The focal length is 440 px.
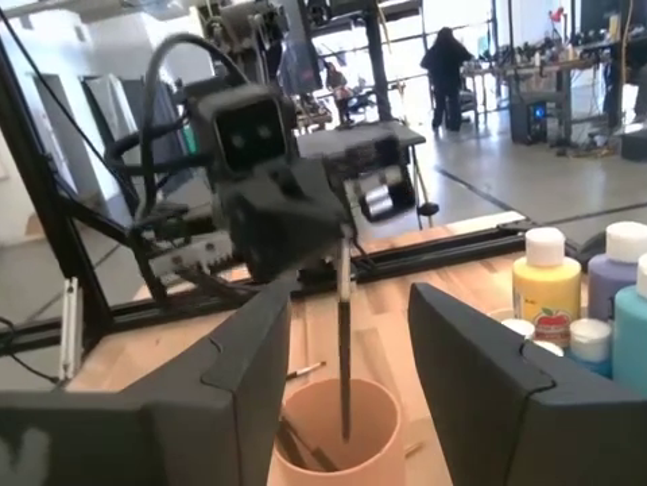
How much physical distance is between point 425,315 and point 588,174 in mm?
4203

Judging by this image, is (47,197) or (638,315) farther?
(47,197)

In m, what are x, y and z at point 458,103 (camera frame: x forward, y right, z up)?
(4.950, 1.525, 1.575)

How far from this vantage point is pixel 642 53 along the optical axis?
377.5 cm

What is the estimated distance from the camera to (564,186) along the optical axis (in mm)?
3487

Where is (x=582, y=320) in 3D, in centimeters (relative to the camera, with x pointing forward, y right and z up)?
(33.7, 20.0, -6.0)

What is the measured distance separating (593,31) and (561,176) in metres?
1.380

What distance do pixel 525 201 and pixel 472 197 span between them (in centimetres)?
43.1

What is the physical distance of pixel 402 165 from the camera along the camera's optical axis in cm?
30.4

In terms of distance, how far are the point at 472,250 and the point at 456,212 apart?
2.870 metres

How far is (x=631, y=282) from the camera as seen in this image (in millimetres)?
310

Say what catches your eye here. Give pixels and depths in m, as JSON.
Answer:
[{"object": "peach cup", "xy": [333, 431], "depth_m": 0.291}]

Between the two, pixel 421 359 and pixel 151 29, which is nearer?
pixel 421 359

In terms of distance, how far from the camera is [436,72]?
15.880 feet

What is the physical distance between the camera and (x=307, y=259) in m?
0.227

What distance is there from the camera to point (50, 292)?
10.596 feet

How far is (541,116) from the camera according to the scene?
15.241 feet

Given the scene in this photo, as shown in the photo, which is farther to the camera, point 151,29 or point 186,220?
point 151,29
